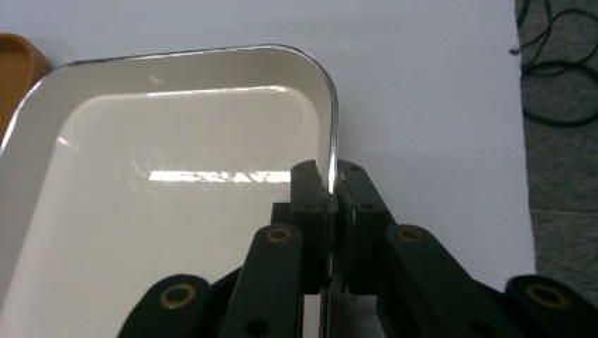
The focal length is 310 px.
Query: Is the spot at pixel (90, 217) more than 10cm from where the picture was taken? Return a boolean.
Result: True
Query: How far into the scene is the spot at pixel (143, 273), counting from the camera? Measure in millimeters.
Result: Close to 125mm.
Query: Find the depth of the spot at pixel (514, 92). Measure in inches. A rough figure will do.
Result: Its depth is about 4in.
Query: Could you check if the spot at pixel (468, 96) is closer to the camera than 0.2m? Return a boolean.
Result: True
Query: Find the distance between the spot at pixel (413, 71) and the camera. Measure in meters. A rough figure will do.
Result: It's about 0.12m away.
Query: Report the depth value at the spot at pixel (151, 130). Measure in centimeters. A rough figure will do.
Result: It's roughly 14cm from the lens.
